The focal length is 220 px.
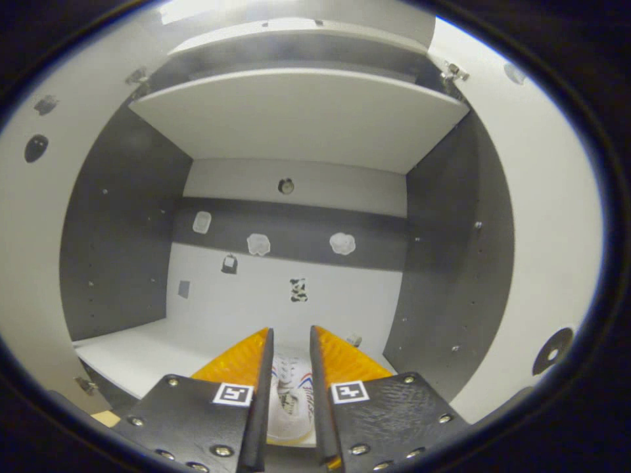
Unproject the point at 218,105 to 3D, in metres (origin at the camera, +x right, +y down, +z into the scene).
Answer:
(-0.135, -0.225, 0.231)

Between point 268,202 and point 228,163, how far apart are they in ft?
0.498

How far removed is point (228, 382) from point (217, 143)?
1.425ft

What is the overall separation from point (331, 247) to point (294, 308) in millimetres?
149

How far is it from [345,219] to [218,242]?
10.18 inches

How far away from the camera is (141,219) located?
0.283 meters

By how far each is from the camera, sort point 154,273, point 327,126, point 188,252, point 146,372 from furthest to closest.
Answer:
point 188,252 > point 154,273 > point 327,126 > point 146,372

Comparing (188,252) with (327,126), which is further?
(188,252)

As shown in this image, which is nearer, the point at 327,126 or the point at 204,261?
the point at 327,126

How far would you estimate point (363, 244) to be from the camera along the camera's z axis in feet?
1.289

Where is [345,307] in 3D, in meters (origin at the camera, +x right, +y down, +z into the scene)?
(0.060, 0.152, 0.376)

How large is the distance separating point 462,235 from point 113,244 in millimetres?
507

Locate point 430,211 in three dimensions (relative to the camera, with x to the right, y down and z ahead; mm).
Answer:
(192, -47, 312)

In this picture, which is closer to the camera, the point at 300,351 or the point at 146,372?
the point at 146,372

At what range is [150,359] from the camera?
0.185 meters

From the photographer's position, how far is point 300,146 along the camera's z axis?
362 mm

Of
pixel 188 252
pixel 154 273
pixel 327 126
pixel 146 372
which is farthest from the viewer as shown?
pixel 188 252

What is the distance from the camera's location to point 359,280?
38.3cm

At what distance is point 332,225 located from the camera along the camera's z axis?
39.9cm

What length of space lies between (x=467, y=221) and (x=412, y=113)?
175 millimetres

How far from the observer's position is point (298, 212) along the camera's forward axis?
40.3cm

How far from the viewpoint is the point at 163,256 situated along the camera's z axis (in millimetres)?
361

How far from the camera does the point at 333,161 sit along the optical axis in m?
0.413
